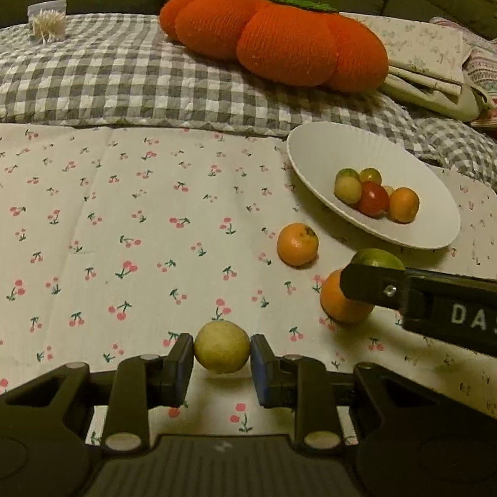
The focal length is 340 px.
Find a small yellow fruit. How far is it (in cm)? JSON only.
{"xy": [220, 343], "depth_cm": 15.2}
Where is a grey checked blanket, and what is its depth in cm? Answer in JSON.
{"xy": [117, 70], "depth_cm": 36.0}
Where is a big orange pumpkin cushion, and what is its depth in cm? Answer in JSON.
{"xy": [293, 46], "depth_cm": 33.8}
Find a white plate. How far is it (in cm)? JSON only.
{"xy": [321, 148], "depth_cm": 36.4}
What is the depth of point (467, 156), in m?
0.45
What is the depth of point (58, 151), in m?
0.33
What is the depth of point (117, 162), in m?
0.33
